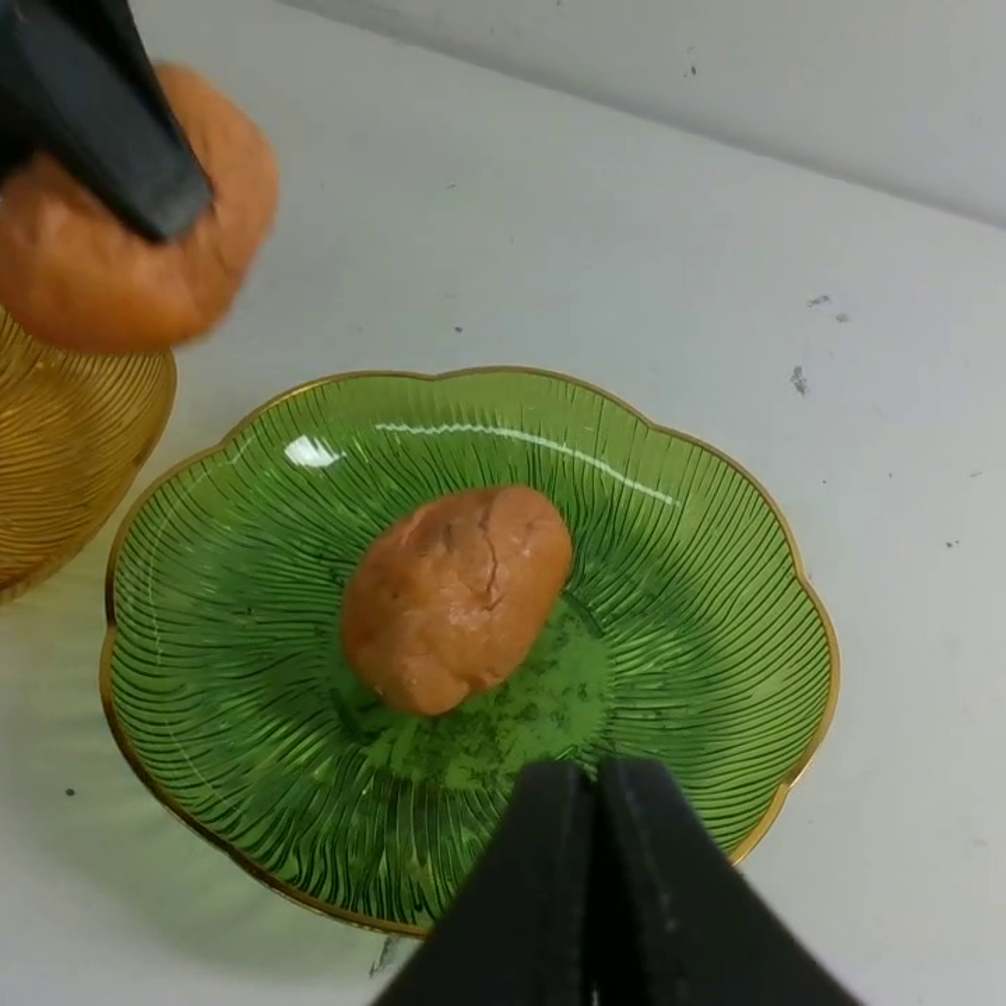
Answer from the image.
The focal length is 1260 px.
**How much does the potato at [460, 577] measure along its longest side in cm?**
My estimate is 9.1 cm.

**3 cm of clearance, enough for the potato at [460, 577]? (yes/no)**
No.

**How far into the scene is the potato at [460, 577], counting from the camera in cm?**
41.7 cm.

